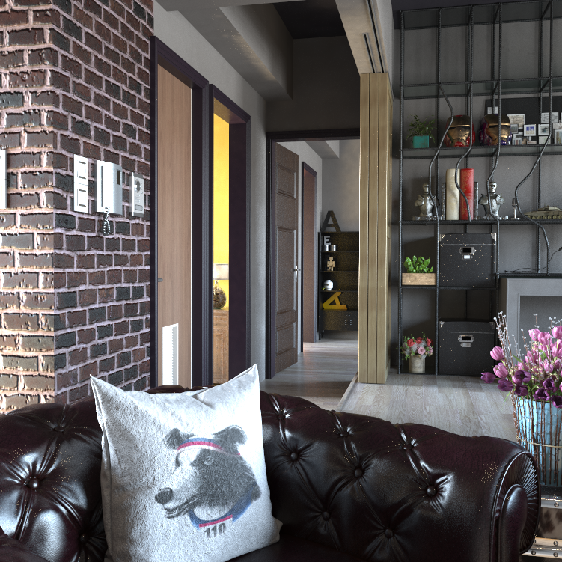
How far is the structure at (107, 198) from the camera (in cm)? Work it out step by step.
Edges: (108, 161), (108, 235)
Real span ≈ 37.4 cm
Span in the image = 235 - 161 = 74 px
Focal length ≈ 660 px
Distance = focal length * real span / span in the image = 660 * 37.4 / 74 = 333.6 cm
